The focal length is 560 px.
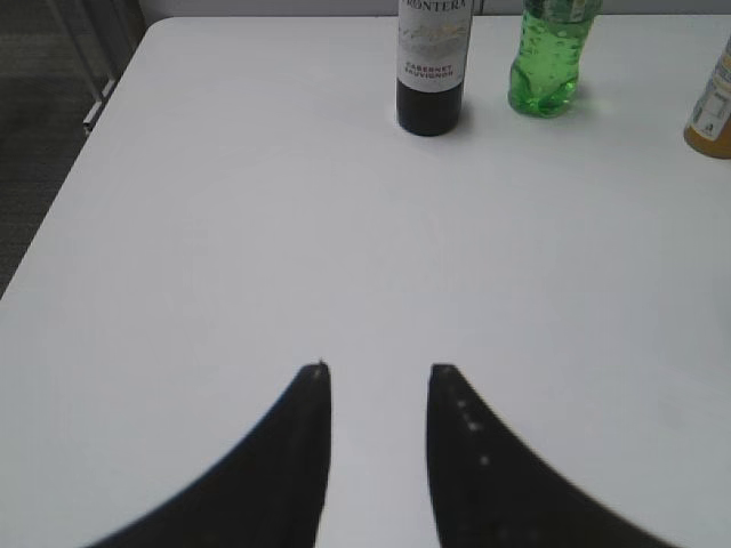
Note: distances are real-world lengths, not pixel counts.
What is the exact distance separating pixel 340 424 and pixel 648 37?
56.1 cm

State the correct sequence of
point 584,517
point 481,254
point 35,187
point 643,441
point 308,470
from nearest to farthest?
point 584,517 → point 308,470 → point 643,441 → point 481,254 → point 35,187

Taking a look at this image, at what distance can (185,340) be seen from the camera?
1.342ft

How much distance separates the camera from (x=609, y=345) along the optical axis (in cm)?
38.7

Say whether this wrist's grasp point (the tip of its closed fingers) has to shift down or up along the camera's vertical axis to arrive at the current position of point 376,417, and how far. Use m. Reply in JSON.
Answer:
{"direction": "down", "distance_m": 0.070}

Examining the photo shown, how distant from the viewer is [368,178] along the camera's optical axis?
0.512m

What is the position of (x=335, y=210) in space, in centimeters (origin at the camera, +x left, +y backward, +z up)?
(2.9, -48.7, 4.2)

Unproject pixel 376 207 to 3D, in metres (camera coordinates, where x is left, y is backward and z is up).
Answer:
(-0.007, -0.487, 0.045)

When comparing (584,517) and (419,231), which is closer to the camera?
(584,517)

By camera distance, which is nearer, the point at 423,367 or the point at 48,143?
the point at 423,367

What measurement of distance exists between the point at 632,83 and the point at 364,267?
359 millimetres

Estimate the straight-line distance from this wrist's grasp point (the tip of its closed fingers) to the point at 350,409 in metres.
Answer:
0.256

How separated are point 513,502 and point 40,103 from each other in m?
2.284

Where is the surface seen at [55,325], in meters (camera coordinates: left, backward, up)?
(0.235, -0.424, -0.051)

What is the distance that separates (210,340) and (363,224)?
15.7 centimetres

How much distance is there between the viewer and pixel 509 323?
0.403 metres

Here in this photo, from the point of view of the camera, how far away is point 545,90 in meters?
0.541

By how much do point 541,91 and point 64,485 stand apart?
0.502m

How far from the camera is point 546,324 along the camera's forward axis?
40.1 cm

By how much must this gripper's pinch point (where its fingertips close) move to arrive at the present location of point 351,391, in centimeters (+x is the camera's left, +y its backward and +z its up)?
(1.4, -25.6, -5.6)

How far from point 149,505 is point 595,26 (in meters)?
0.667

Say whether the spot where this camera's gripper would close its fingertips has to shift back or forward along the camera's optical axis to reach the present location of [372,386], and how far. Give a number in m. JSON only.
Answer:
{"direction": "forward", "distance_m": 0.257}

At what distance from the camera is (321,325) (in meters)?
0.411

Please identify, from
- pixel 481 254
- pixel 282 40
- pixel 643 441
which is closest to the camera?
pixel 643 441

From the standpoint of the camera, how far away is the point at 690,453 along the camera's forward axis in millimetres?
337

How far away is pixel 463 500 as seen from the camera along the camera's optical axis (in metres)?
0.083

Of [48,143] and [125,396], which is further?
[48,143]
